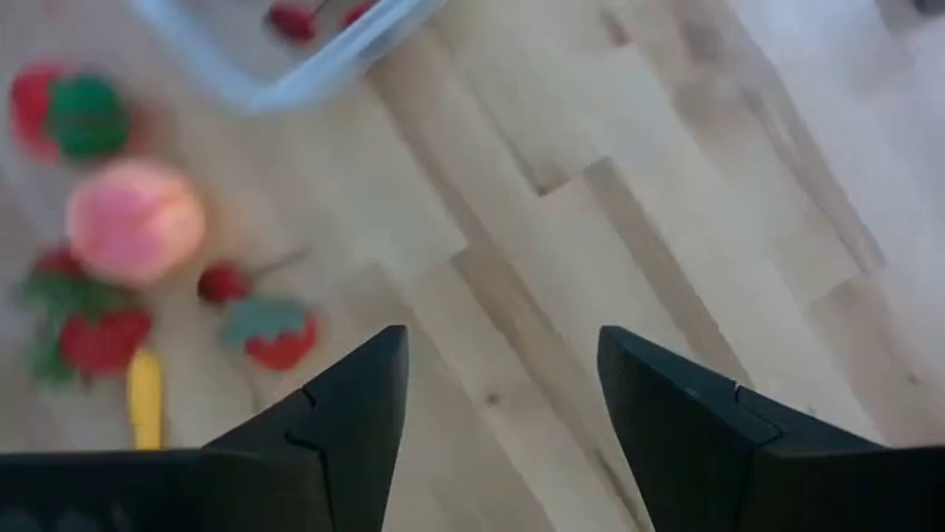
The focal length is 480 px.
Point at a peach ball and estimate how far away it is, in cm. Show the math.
Pixel: (133, 222)
Edge pixels: (102, 170), (167, 274)
Apparent span = sqrt((167 - 102)^2 + (274 - 170)^2) = 123 px
Real span ≈ 5.1 cm
Depth = focal length * real span / apparent span = 480 * 5.1 / 123 = 19.9 cm
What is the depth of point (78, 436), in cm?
23.9
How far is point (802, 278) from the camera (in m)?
0.260
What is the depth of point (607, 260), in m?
0.255
